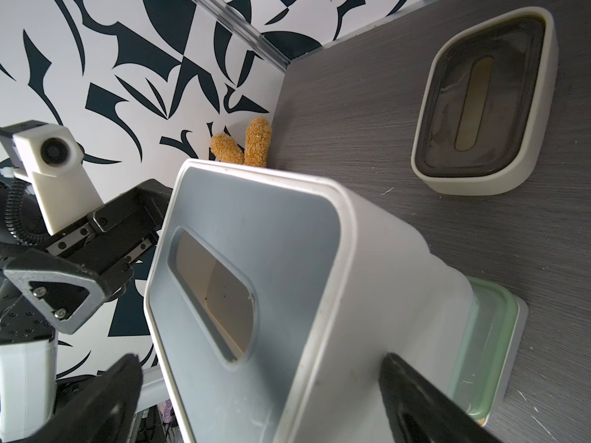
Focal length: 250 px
**The spot at [301, 385] vs the spot at [160, 288], which is nearer the lens? Use a full sentence.**
Between the spot at [301, 385] and the spot at [160, 288], the lens is nearest to the spot at [301, 385].

**The spot at [72, 106] vs the spot at [199, 408], which is nearer the lens? Use a full sentence.**
Between the spot at [72, 106] and the spot at [199, 408], the lens is nearest to the spot at [199, 408].

**The spot at [126, 25] vs the spot at [497, 425], which is nearer the lens? Use a full sentence.**
Between the spot at [126, 25] and the spot at [497, 425], the lens is nearest to the spot at [497, 425].

**How far does the spot at [129, 110] lie from the point of view of this shot? No need to be exact. Tell me briefly.**
The scene depth at the spot at [129, 110] is 22 in.

